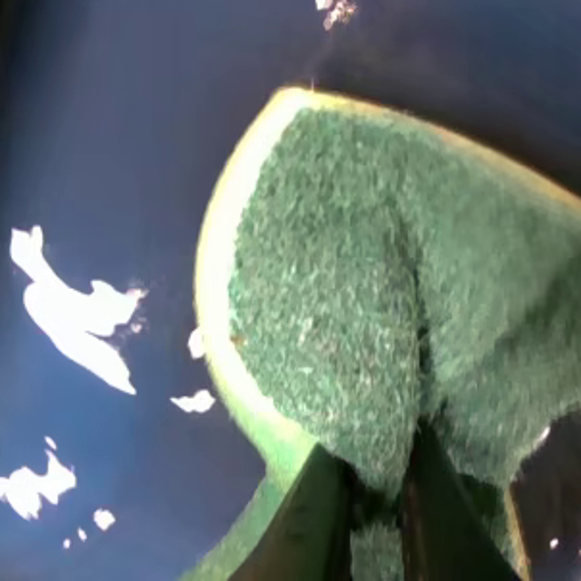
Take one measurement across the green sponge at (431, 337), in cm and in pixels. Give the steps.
Real span ≈ 5.4 cm
Edges: (374, 487), (502, 157)
Apparent span = √((502 - 374)² + (487 - 157)²) = 354 px
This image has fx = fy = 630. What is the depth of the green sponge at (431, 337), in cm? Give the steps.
Distance from the camera = focal length · real span / apparent span = 630 · 5.4 / 354 = 9.6 cm
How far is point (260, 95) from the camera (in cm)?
10.6
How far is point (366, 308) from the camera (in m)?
0.10
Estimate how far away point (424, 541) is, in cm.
6.2
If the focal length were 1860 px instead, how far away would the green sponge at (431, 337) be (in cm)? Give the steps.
Distance from the camera = focal length · real span / apparent span = 1860 · 5.4 / 354 = 28.4 cm
